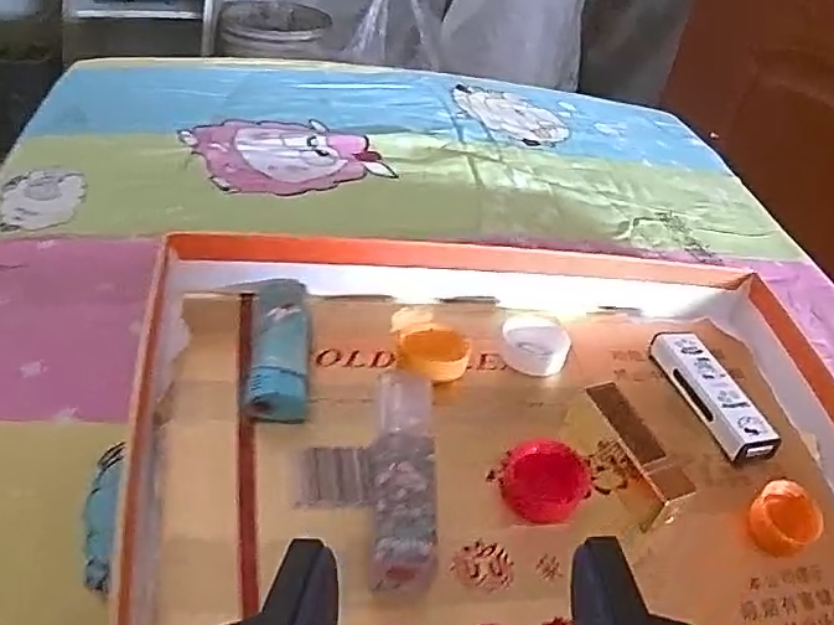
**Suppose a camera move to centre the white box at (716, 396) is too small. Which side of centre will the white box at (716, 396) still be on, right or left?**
Right

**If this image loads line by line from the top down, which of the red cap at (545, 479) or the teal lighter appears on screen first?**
The teal lighter

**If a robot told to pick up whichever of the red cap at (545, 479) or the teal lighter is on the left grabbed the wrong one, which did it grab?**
The red cap

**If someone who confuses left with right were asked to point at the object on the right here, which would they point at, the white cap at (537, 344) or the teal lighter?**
The teal lighter

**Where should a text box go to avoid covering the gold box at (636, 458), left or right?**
Left

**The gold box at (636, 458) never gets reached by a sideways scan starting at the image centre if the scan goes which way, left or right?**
Left

